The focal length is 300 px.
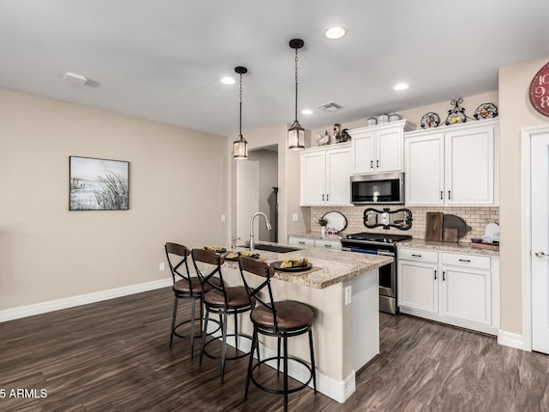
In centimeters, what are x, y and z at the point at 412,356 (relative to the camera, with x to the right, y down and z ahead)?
(127, 138, 274)

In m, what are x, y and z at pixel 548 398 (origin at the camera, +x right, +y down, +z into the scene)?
(1.97, 1.38, 2.11)

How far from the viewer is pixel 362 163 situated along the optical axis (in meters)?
4.37

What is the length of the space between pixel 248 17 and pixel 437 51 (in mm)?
1674

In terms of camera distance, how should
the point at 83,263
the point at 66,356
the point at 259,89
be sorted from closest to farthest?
1. the point at 66,356
2. the point at 259,89
3. the point at 83,263

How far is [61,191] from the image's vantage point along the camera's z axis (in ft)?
13.7

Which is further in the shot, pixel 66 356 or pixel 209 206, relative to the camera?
pixel 209 206

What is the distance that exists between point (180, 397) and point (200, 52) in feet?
9.17

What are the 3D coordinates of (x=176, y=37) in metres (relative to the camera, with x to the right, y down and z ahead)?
(-0.79, -1.36, 2.49)

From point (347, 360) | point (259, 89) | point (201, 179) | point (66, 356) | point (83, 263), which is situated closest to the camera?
point (347, 360)

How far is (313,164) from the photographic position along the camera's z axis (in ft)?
16.8

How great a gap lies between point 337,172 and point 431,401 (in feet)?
10.8

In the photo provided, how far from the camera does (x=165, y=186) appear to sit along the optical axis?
205 inches

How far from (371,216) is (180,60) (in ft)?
11.1

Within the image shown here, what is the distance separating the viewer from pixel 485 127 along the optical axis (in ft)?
11.0

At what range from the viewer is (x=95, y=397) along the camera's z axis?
2293 millimetres

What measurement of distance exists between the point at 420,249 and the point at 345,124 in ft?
7.81

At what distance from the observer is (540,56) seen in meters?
2.67

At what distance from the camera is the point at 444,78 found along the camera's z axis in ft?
10.4

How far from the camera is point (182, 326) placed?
11.6 ft

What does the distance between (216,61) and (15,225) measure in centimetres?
319

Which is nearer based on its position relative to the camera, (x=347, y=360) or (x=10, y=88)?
(x=347, y=360)
